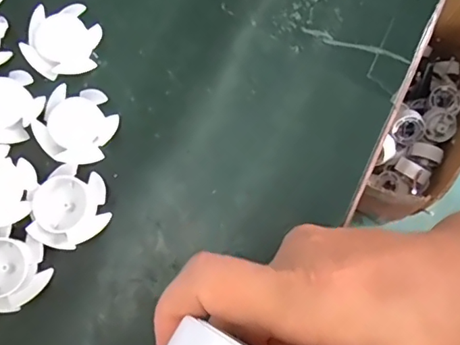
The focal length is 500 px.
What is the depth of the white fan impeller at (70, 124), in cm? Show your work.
Endpoints: (31, 124), (119, 124)
Real span ≈ 4.6 cm
Apparent span = 119 - 31 = 88 px
Distance from the camera = focal length · real span / apparent span = 500 · 4.6 / 88 = 26.1 cm
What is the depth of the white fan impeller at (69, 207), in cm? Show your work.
Endpoints: (31, 214), (112, 214)
Real span ≈ 4.0 cm
Apparent span = 112 - 31 = 81 px
Distance from the camera = focal length · real span / apparent span = 500 · 4.0 / 81 = 24.7 cm
